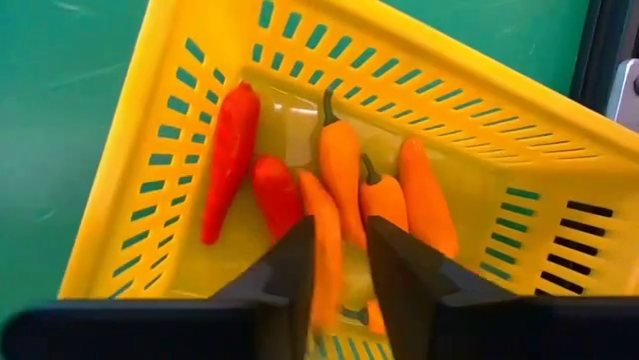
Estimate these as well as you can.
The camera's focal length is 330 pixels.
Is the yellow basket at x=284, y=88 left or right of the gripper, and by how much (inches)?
left 0.9 inches
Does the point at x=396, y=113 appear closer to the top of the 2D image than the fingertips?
yes
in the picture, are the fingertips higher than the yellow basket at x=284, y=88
no
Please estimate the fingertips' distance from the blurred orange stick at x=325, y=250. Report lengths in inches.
approximately 0.4 inches
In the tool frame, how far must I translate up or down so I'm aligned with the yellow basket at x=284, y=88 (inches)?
up 1.8 inches
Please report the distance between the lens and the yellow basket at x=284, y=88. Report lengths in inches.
approximately 4.7 inches
